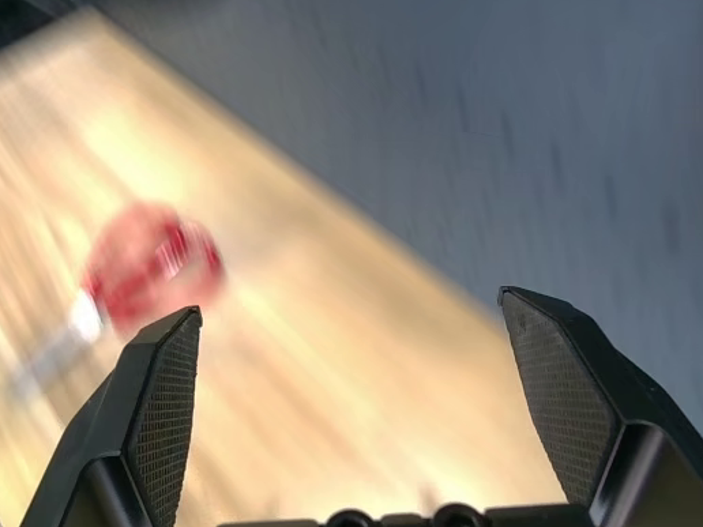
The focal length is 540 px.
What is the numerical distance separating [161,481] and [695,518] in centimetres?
8.2

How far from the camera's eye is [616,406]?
0.082 m

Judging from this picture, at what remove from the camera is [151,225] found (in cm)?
41.2

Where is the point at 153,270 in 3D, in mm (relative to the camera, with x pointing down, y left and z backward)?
(5, 147, -389)

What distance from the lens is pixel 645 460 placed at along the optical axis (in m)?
0.081

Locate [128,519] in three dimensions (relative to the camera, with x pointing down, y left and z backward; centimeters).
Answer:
(4.1, 3.6, -8.3)

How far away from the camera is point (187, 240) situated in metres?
0.404

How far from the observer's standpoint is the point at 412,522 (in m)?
0.064

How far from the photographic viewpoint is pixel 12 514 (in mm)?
294

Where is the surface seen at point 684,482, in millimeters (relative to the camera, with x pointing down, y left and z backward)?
(29, -45, -73)

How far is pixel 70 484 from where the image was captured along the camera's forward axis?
0.072 m

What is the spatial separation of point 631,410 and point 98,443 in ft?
0.264

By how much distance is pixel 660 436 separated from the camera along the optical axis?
78mm

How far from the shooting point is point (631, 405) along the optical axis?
0.269 feet

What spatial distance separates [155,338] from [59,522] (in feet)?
0.140

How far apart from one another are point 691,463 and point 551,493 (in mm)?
257

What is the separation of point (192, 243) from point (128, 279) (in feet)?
0.177
